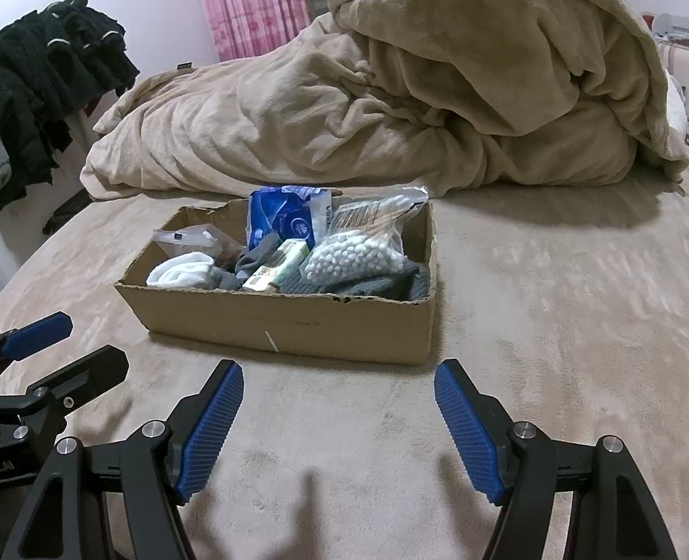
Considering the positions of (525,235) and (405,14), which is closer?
(405,14)

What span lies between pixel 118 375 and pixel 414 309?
0.519 feet

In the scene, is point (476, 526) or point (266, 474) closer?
point (476, 526)

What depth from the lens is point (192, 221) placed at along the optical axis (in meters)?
0.32

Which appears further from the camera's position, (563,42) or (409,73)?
(409,73)

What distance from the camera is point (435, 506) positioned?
0.14 m

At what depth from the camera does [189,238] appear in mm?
258

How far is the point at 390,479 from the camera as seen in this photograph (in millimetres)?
163

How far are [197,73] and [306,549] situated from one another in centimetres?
99.8

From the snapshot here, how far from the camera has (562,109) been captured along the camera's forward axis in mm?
278

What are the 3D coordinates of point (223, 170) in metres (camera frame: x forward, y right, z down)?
(0.457, -0.184, -0.167)

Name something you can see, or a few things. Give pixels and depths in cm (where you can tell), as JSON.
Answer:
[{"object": "heaped beige duvet", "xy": [424, 103]}, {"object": "small carton", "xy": [280, 263], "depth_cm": 24.6}, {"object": "shallow cardboard box", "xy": [291, 322], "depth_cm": 20.7}, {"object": "blue packet", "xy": [285, 218], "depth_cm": 27.0}]

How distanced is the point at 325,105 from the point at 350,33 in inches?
5.23

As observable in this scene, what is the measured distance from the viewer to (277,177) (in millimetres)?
429

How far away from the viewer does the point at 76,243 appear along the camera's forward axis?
49.1 cm

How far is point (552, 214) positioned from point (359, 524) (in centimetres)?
36.8

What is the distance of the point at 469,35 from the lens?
0.743 feet

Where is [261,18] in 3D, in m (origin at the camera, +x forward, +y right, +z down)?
(2.035, -0.678, -2.176)
